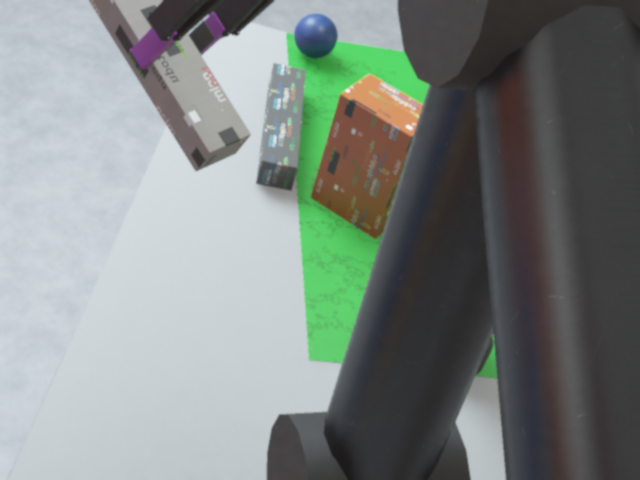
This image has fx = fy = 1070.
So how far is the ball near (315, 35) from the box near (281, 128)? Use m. Approximately 0.20 m
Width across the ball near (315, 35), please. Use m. Approximately 0.06 m
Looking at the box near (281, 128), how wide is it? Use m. Approximately 0.04 m
